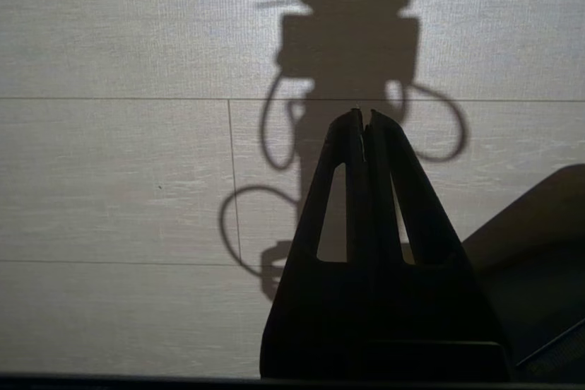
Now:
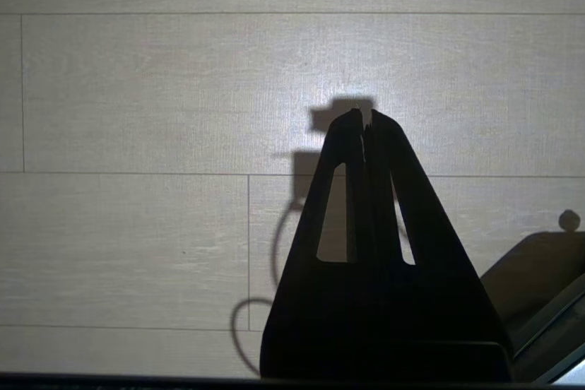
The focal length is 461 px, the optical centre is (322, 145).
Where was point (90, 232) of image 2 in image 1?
[48, 166]
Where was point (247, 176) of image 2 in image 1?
[227, 101]
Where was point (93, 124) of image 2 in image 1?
[26, 38]
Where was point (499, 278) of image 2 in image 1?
[522, 213]
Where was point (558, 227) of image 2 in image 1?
out of view
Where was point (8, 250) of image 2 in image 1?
out of view
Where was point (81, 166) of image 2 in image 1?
[22, 90]
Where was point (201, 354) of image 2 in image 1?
[191, 287]
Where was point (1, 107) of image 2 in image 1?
out of view
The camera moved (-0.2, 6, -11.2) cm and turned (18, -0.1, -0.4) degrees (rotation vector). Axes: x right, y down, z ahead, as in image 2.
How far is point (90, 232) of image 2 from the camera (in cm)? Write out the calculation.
In image 1: (48, 166)
Lens distortion: small
With the camera's turn undone = (48, 166) rotated by (-18, 0.1, 0.4) degrees = (30, 316)
Shift in y = 316 - 232 = 84 px
Pixels from centre = 316 - 145 = 171 px
Depth = (focal length · move down - pixels from centre · move ahead) / shift = (461 · 6 - 171 · (-11.2)) / 84 = (2766 - (-1915.2)) / 84 = 4681.2 / 84 = 55.7 cm
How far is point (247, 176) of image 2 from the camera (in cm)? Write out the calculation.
In image 1: (227, 101)
Lens distortion: small
With the camera's turn undone = (227, 101) rotated by (-18, 0.1, 0.4) degrees = (226, 247)
Shift in y = 247 - 176 = 71 px
Pixels from centre = 247 - 145 = 102 px
Depth = (focal length · move down - pixels from centre · move ahead) / shift = (461 · 6 - 102 · (-11.2)) / 71 = (2766 - (-1142.4)) / 71 = 3908.4 / 71 = 55.0 cm
